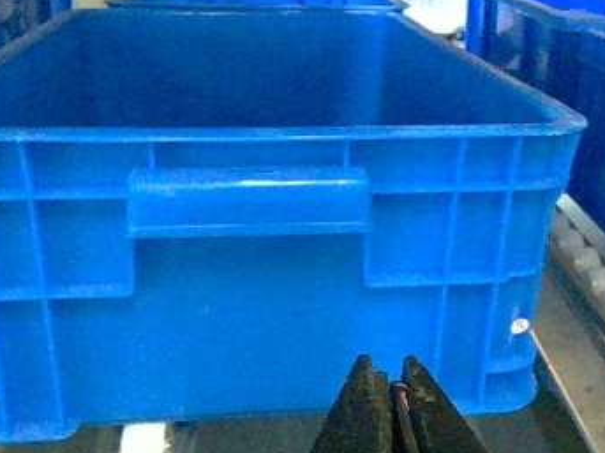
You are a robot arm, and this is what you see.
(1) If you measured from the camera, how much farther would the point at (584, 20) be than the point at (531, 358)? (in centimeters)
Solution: Roughly 29.7 centimetres farther from the camera.
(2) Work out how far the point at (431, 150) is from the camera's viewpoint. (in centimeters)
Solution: Maybe 31.1 centimetres.
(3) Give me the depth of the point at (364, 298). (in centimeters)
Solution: I'd estimate 34.3 centimetres.
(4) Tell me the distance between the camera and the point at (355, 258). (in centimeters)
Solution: It's about 33.1 centimetres away.
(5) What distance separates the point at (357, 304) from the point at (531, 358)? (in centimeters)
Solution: They're about 10.3 centimetres apart.
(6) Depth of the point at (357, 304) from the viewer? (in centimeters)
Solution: The camera is 34.4 centimetres from the point at (357, 304).
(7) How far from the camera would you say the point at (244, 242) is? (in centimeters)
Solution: 32.3 centimetres.
